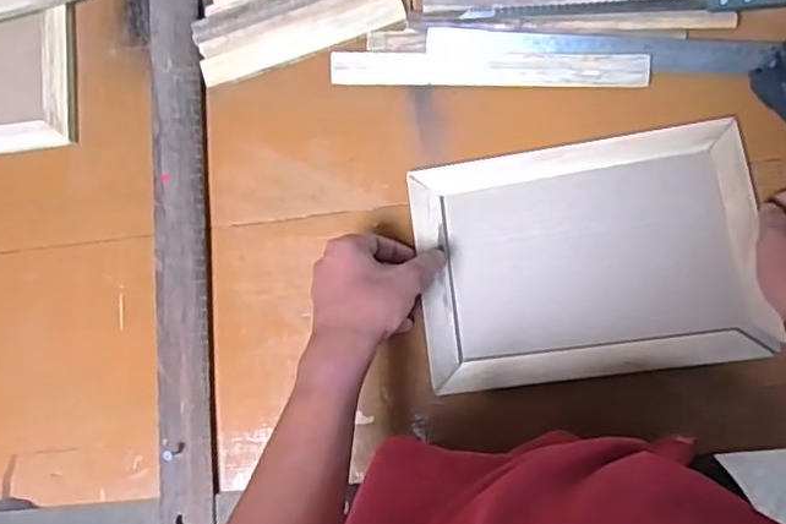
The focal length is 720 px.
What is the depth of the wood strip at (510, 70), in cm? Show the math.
Endpoints: (329, 68), (650, 72)
Real span ~ 29.8 cm
Span in the image = sqrt((650 - 329)**2 + (72 - 68)**2) = 321 px
Depth = focal length * real span / span in the image = 720 * 29.8 / 321 = 66.8 cm
